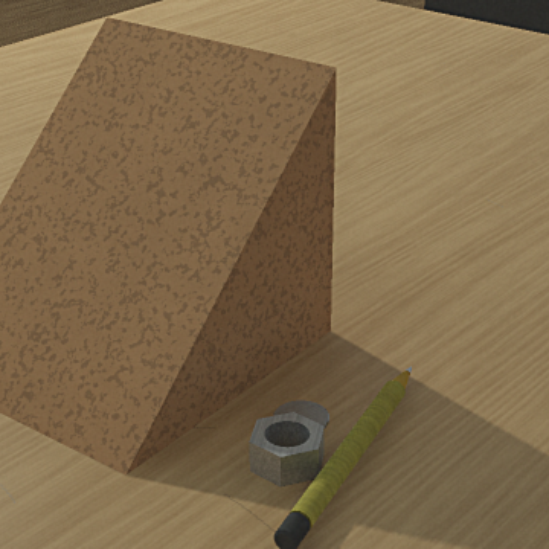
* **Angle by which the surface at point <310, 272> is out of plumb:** 0°
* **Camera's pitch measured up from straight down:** 63°
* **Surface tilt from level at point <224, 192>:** 42°
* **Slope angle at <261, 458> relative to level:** 89°
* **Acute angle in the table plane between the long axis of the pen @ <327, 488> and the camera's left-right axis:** 64°
